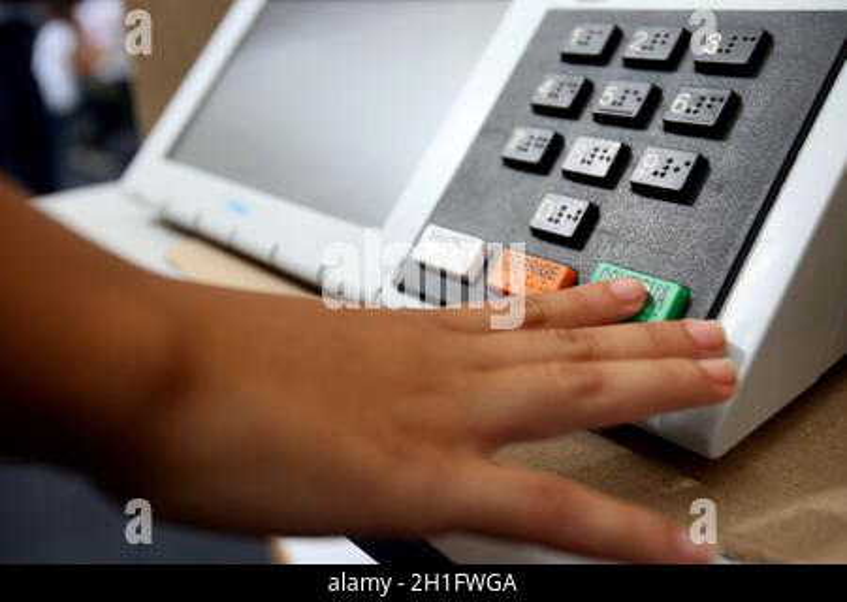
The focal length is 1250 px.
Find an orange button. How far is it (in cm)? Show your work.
Pixel: (533, 275)
Edges: (492, 271), (576, 277)
Span in pixels = sqrt((576 - 492)^2 + (277 - 271)^2) = 84 px
True span ≈ 2.1 cm
Depth = focal length * true span / span in pixels = 1250 * 2.1 / 84 = 31.2 cm
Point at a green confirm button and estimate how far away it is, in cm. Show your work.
Pixel: (657, 290)
Edges: (597, 268), (684, 311)
Span in pixels = sqrt((684 - 597)^2 + (311 - 268)^2) = 97 px
True span ≈ 2.3 cm
Depth = focal length * true span / span in pixels = 1250 * 2.3 / 97 = 29.6 cm
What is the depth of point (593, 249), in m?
0.314
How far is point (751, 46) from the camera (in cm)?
31.1
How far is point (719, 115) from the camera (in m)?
0.305
